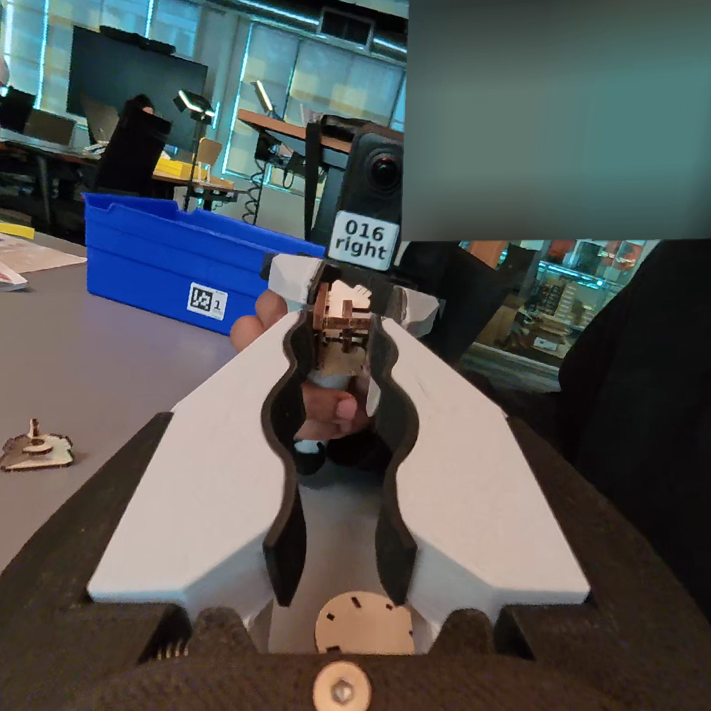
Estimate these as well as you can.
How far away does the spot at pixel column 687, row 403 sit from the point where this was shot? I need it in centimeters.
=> 23.9
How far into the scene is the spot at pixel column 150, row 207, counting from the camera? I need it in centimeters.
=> 61.8
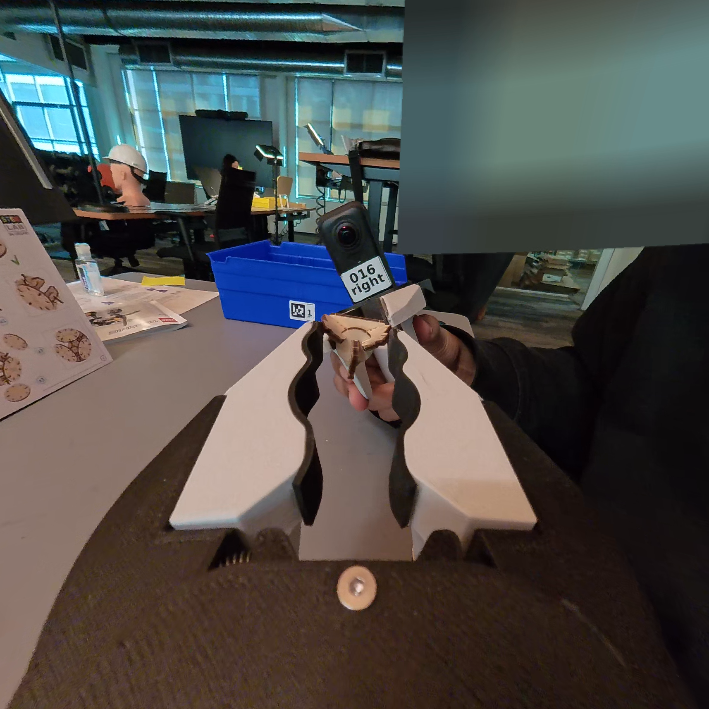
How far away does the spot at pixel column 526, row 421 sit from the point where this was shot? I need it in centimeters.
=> 30.3
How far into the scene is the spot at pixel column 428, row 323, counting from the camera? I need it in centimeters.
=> 23.0
